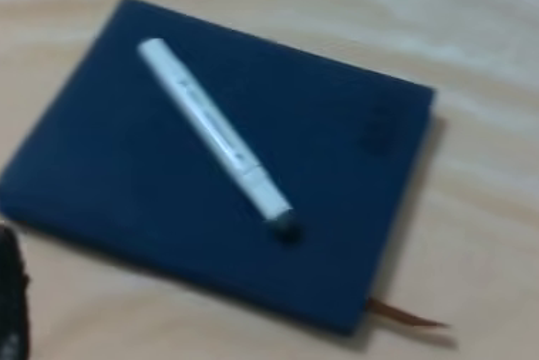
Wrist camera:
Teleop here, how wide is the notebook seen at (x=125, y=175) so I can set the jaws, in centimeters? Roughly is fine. 21cm
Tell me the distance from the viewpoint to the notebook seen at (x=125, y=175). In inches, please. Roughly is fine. 19in
